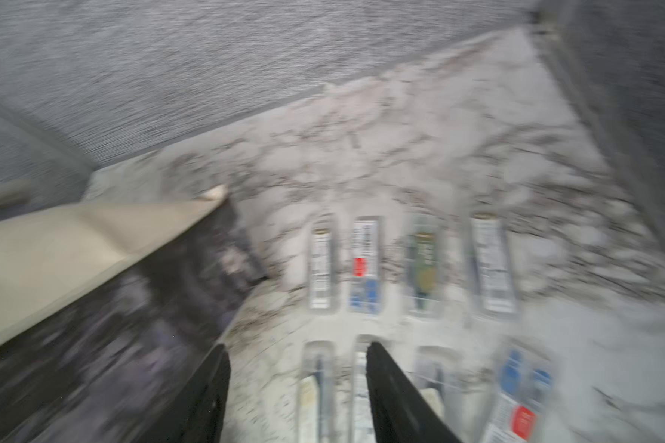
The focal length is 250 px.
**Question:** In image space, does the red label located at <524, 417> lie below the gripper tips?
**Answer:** yes

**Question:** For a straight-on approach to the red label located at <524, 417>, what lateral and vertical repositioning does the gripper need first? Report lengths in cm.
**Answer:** right 21.6 cm and down 17.9 cm

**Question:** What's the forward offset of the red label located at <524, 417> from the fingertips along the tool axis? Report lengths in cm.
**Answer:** around 7.6 cm

